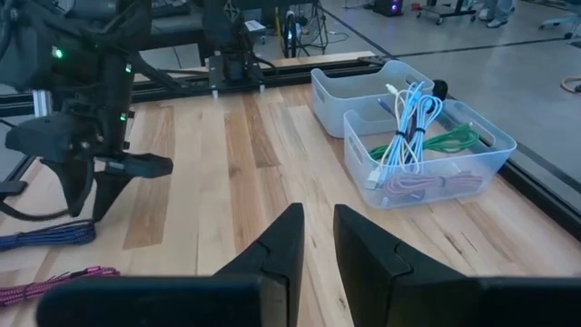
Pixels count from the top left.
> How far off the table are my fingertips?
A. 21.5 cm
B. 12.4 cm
A. 21.5 cm
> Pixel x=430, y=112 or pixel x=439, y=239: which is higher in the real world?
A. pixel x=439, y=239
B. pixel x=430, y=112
B. pixel x=430, y=112
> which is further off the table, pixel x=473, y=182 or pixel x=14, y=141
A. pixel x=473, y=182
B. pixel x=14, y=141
B. pixel x=14, y=141
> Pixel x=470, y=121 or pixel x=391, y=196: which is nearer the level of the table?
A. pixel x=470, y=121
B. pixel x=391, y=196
B. pixel x=391, y=196
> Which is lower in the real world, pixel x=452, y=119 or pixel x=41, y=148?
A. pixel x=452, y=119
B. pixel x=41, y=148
A. pixel x=452, y=119
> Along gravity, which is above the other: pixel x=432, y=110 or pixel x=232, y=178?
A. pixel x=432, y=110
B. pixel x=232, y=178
A. pixel x=432, y=110
